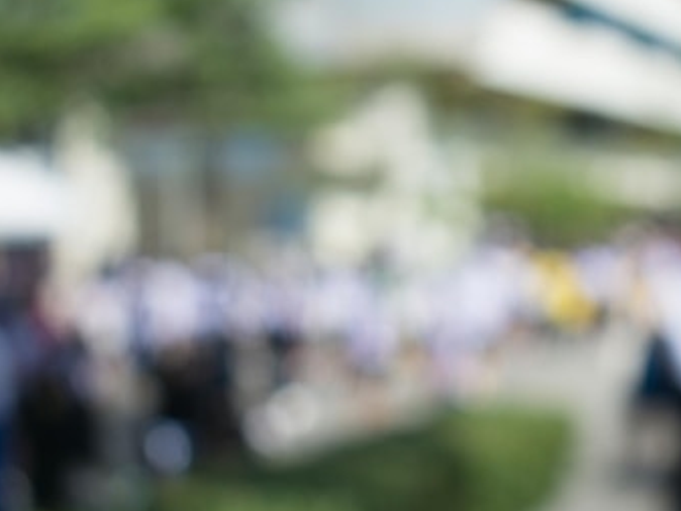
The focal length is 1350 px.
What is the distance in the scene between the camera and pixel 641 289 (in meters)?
10.3

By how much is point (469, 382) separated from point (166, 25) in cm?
691

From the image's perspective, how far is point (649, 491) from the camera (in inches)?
347

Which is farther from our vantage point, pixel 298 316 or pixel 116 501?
pixel 298 316

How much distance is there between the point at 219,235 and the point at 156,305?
16881 millimetres

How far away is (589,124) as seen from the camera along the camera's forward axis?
44246 millimetres

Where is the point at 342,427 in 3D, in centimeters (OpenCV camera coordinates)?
(2, 165, 1293)

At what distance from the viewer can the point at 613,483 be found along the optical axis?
9110 mm

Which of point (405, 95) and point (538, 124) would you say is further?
point (538, 124)

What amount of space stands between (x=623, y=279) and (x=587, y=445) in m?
9.49

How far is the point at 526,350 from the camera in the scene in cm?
2054

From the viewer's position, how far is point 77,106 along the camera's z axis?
1804cm

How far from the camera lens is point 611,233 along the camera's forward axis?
3112 centimetres

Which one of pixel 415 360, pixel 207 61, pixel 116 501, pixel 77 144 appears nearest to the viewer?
pixel 116 501

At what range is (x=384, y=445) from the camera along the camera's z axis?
703 centimetres

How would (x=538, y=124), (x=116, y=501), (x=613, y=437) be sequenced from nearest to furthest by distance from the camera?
(x=116, y=501) < (x=613, y=437) < (x=538, y=124)

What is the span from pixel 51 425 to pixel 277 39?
1197 cm

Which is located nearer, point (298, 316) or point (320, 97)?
point (298, 316)

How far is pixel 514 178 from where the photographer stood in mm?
31882

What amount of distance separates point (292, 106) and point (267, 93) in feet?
2.09

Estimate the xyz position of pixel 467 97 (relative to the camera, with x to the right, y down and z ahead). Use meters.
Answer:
(3.13, -3.87, 33.18)

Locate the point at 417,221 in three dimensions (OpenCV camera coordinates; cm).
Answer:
(176, -79, 3092)

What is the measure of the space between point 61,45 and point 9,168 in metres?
2.82
